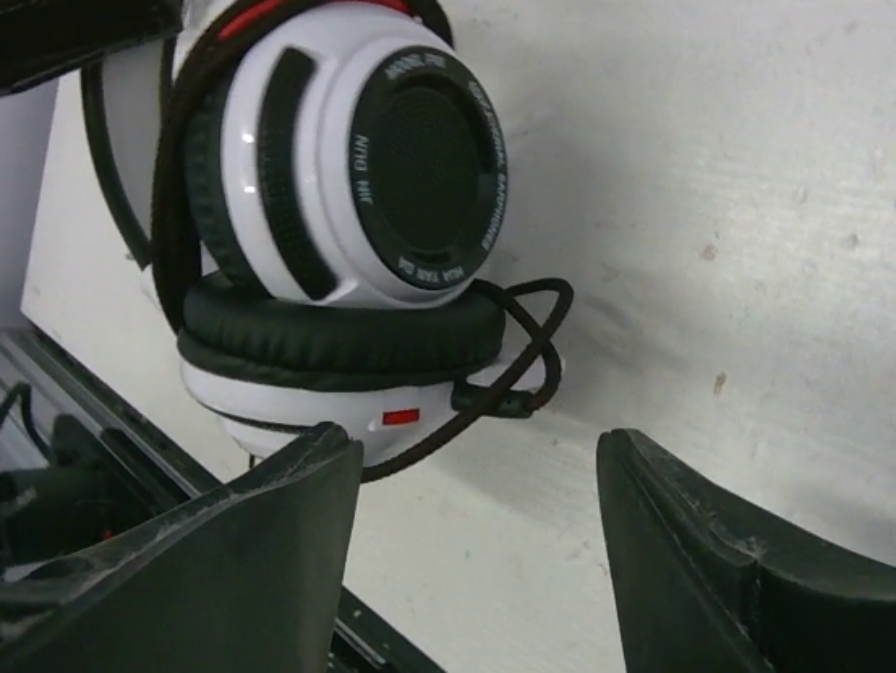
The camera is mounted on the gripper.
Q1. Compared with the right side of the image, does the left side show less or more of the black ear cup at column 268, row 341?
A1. more

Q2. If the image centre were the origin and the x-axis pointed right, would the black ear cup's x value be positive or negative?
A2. negative

